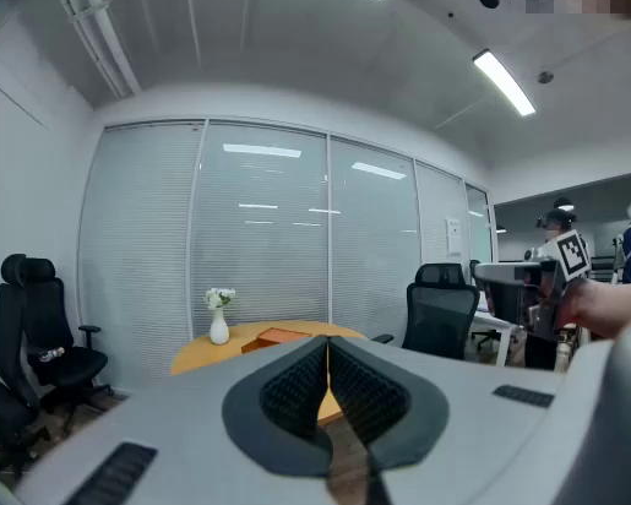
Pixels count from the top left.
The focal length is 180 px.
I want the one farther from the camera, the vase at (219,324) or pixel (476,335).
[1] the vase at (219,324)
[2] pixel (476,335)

2

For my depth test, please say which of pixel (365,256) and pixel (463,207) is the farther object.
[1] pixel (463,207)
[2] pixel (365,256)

1

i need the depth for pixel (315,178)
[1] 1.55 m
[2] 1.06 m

1

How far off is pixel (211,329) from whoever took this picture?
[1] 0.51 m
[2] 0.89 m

2

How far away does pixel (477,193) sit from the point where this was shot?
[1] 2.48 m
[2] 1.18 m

1

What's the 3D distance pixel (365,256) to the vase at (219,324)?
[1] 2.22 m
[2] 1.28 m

2

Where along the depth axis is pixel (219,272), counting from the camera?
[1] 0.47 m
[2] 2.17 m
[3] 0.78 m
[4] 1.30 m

4

